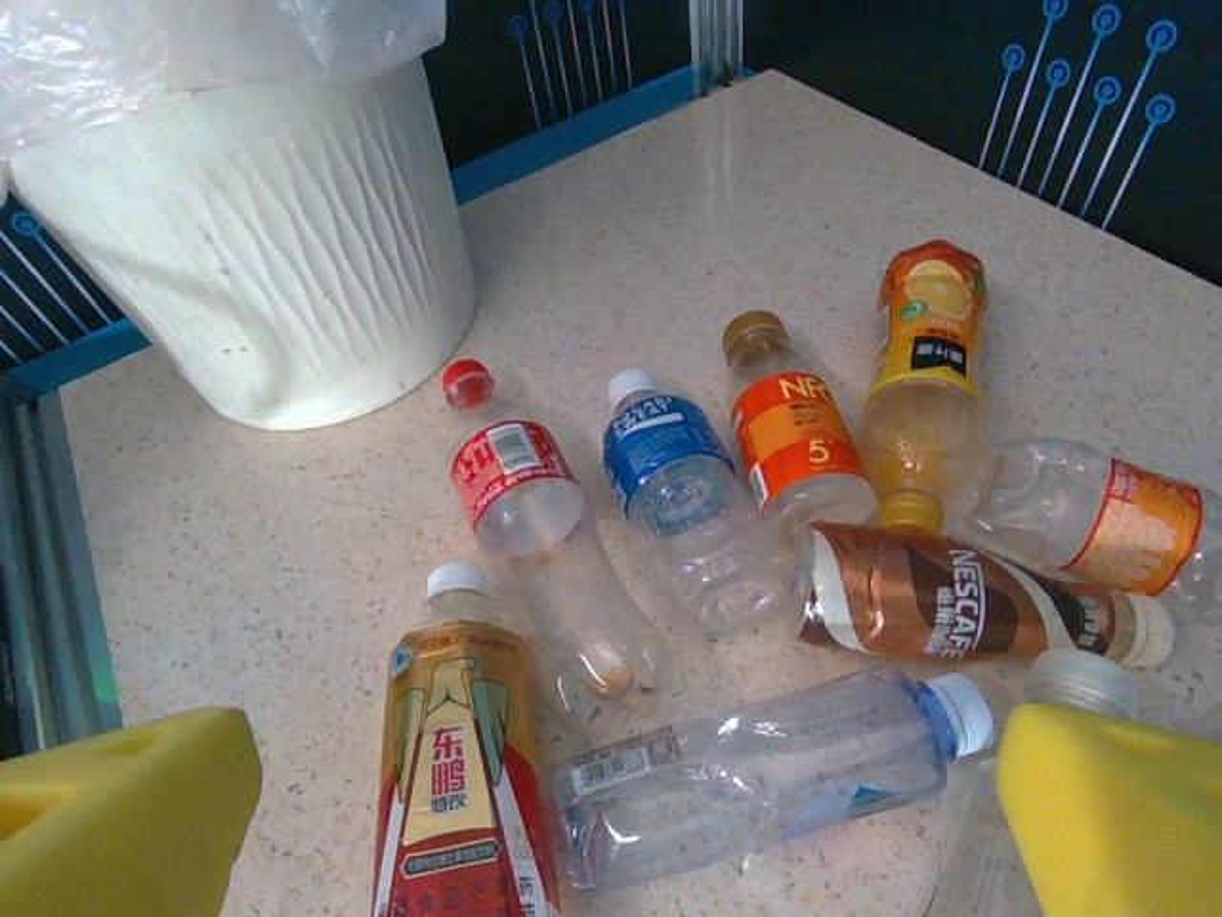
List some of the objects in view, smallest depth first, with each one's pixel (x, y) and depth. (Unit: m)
clear plastic bottle: [984, 874], 0.301 m
clear plastic bottle: [745, 780], 0.307 m
brown Nescafe bottle: [894, 595], 0.322 m
clear plastic bottle: [600, 658], 0.333 m
clear plastic bottle: [1047, 503], 0.353 m
clear plastic bottle: [804, 467], 0.363 m
clear plastic bottle: [673, 476], 0.371 m
clear plastic bottle: [921, 438], 0.383 m
white trash can: [296, 251], 0.400 m

